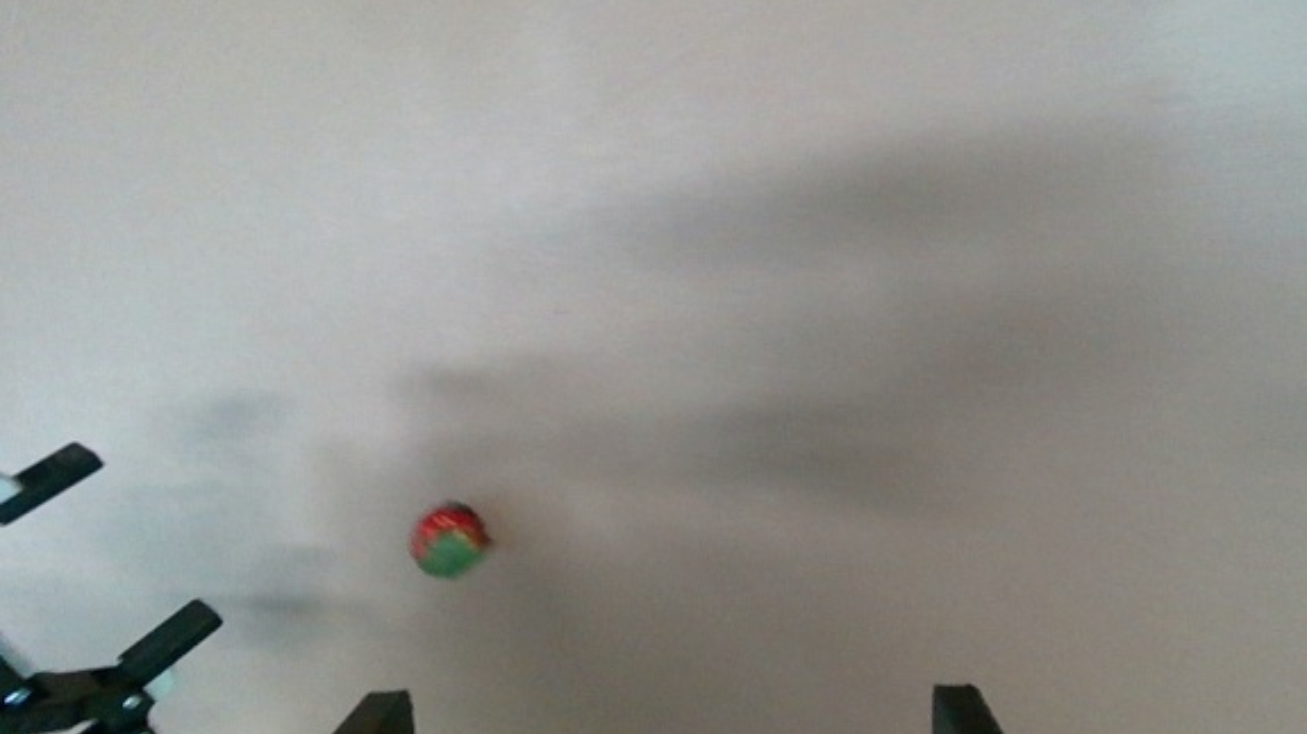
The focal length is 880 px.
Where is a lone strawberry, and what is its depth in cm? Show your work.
Position in the image: (451, 539)
Edges: (421, 569), (476, 514)
Apparent size = √((476 − 421)² + (569 − 514)²) = 78 px
True size ≈ 3.8 cm
Depth = focal length × true size / apparent size = 880 × 3.8 / 78 = 42.9 cm
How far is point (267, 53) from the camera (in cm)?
39.1
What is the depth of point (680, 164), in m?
0.321
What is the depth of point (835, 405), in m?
0.323
